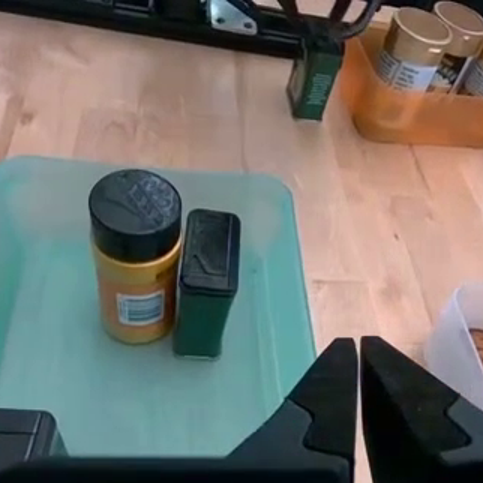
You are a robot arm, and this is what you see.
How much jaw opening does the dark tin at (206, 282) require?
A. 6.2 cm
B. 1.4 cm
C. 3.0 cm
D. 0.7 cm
C
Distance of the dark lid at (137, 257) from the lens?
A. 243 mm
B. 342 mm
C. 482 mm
A
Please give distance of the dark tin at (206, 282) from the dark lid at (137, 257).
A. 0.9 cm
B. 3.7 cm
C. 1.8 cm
B
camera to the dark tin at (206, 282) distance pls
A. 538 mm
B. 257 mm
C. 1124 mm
B
